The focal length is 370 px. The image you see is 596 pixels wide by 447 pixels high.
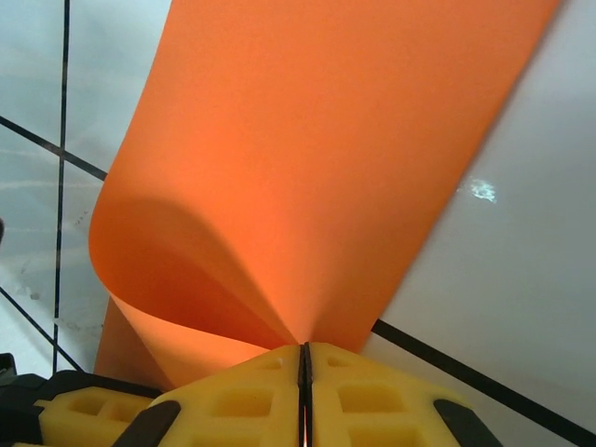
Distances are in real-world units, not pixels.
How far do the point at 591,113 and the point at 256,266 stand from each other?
0.261 ft

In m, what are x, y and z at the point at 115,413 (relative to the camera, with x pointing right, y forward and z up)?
(-0.062, 0.124, -0.063)

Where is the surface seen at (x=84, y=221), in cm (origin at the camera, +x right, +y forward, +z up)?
(-9.0, 15.4, 0.3)

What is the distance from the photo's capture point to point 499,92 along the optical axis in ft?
0.223

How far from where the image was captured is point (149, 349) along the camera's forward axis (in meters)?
0.136

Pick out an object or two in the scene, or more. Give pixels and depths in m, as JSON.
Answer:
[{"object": "sheet", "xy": [317, 158], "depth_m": 0.089}]

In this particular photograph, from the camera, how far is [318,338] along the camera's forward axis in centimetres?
9.7

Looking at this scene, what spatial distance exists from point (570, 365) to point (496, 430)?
0.021m

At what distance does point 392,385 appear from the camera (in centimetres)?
6.9

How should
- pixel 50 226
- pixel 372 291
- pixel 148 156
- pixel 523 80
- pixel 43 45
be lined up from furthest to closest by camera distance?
pixel 50 226 > pixel 43 45 > pixel 148 156 > pixel 372 291 > pixel 523 80

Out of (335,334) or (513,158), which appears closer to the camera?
(513,158)

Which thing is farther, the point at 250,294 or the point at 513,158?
the point at 250,294

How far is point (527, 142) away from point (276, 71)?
0.190 feet

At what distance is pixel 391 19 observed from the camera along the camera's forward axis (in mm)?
76

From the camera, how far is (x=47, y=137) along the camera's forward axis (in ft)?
0.524

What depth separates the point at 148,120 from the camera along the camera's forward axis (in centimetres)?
11.7

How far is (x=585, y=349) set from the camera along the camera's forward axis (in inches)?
2.64

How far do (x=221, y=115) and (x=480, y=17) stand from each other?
0.065m
